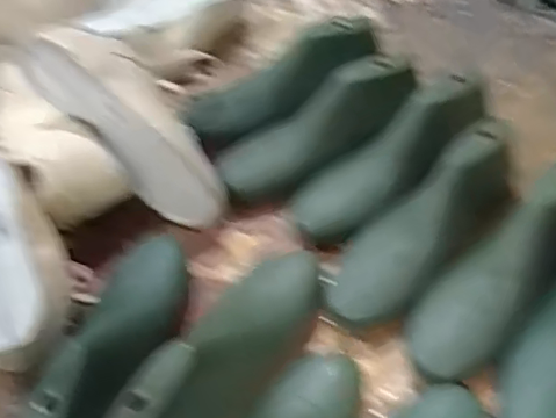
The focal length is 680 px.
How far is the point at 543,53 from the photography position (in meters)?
0.83

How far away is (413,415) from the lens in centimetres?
53.6

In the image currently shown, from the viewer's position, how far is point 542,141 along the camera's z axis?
718 millimetres

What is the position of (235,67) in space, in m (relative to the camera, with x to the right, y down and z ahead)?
(-0.053, -0.183, 0.886)

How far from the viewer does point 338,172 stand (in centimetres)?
70.6

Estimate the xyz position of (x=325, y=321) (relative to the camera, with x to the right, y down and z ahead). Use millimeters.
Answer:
(45, 100, 610)

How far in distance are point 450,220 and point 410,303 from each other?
0.09 m

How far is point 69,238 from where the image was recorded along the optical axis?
2.348 ft

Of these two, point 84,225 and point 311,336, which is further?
point 84,225

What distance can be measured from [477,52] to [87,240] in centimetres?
51.7

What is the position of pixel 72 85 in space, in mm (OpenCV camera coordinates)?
(-203, -124, 706)

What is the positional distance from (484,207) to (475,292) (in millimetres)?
98

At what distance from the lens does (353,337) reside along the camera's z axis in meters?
0.61

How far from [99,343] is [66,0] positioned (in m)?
0.48

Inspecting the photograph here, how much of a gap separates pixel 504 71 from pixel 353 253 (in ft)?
1.11

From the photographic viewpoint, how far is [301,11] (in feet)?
3.20

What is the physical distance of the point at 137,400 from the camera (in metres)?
0.50

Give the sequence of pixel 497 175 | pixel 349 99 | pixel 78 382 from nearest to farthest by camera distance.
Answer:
pixel 78 382, pixel 497 175, pixel 349 99

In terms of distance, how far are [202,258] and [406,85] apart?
0.27 m

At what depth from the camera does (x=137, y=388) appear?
504 mm

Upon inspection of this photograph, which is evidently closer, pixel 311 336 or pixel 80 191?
pixel 311 336

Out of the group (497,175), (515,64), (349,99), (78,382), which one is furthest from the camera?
(515,64)

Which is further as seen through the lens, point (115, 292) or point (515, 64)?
point (515, 64)
